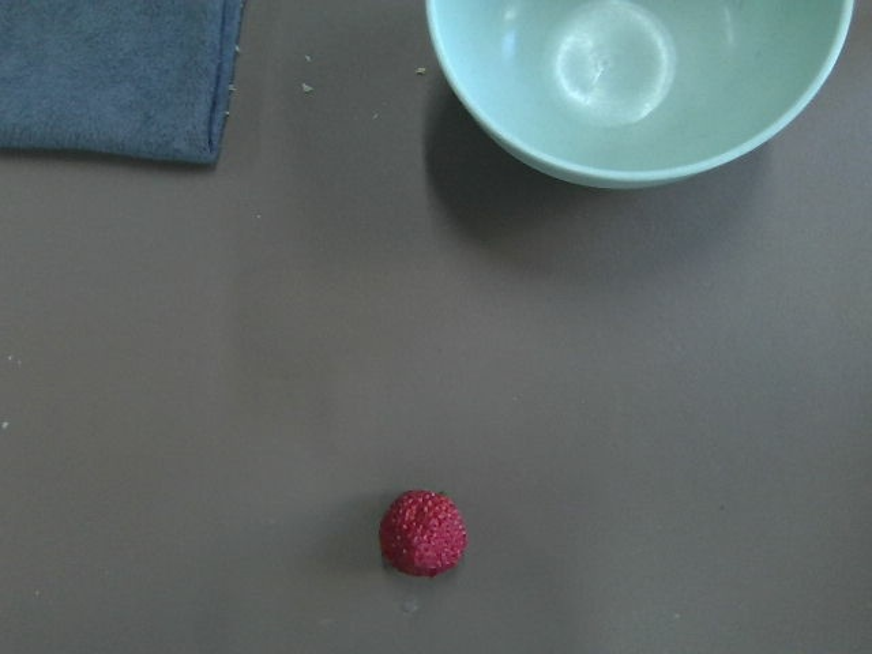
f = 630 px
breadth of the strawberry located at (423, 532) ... 3 centimeters
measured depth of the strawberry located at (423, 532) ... 22 centimeters
